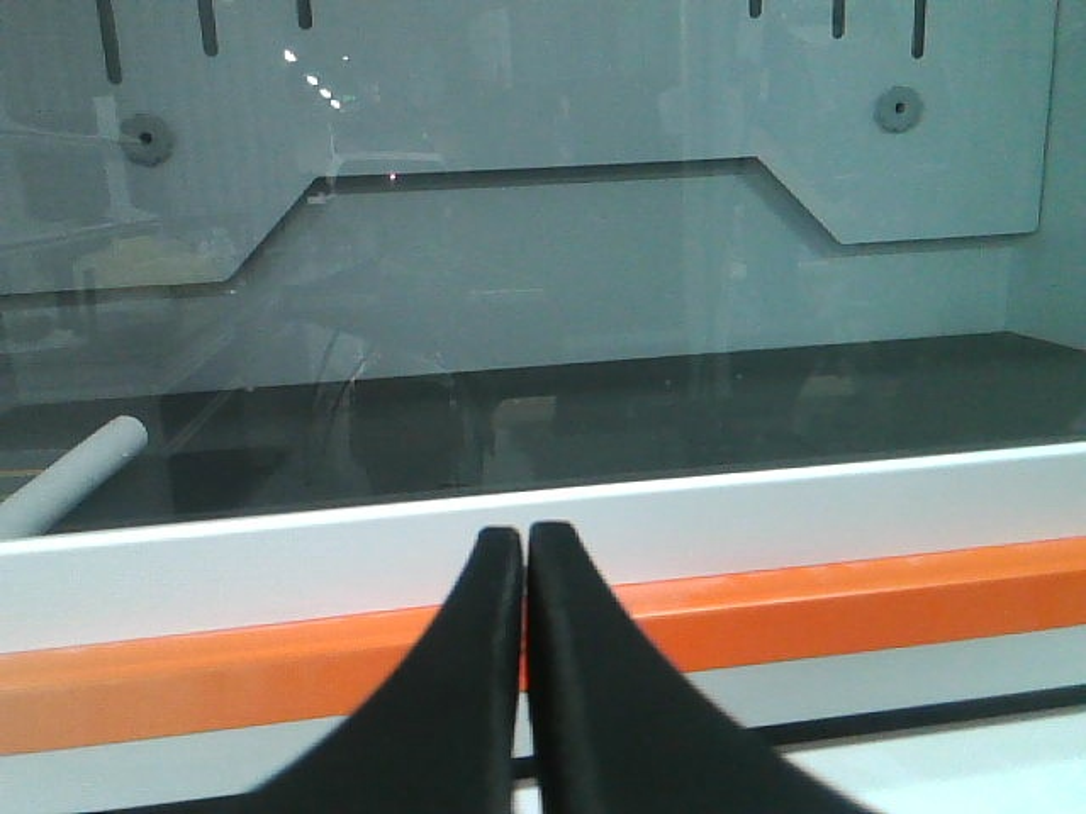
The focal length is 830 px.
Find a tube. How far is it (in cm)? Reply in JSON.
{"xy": [77, 477], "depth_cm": 61.9}
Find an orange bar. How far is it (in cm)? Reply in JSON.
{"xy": [883, 594], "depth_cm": 28.6}
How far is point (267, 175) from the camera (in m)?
0.910
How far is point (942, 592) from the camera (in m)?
0.289
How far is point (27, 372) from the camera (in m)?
0.953
